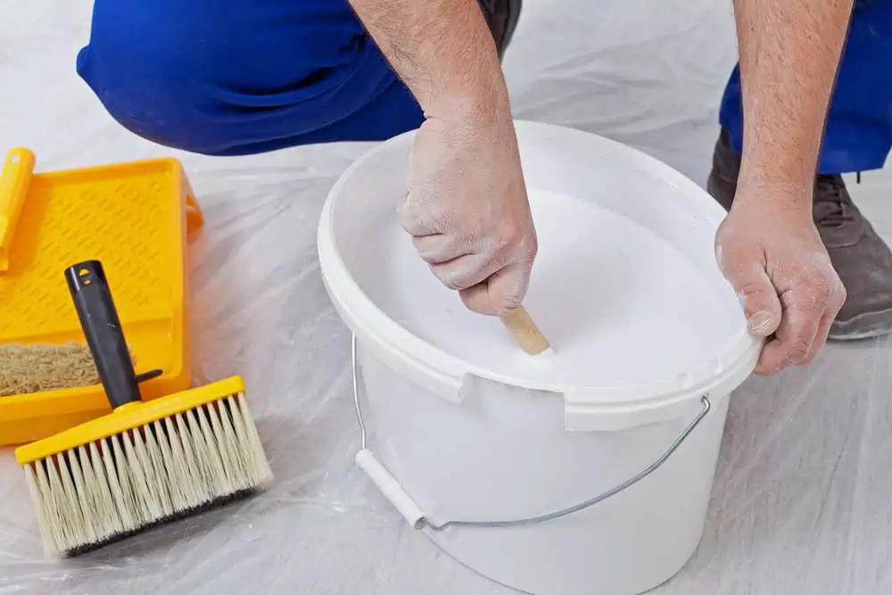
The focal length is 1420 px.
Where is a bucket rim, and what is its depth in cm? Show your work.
Location: (459, 369)
Edges: (320, 269), (755, 359)
Span in the image = √((755 − 320)² + (359 − 269)²) = 444 px
Actual span ≈ 28.8 cm
Distance = focal length × actual span ÷ span in the image = 1420 × 28.8 ÷ 444 = 92.1 cm
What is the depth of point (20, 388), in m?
1.092
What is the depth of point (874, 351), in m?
1.208
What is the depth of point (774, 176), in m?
0.950
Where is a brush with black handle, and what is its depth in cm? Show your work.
Location: (138, 445)
Edges: (101, 266), (119, 539)
Span in the image = √((119 − 101)² + (539 − 266)²) = 274 px
Actual span ≈ 19.9 cm
Distance = focal length × actual span ÷ span in the image = 1420 × 19.9 ÷ 274 = 103.1 cm
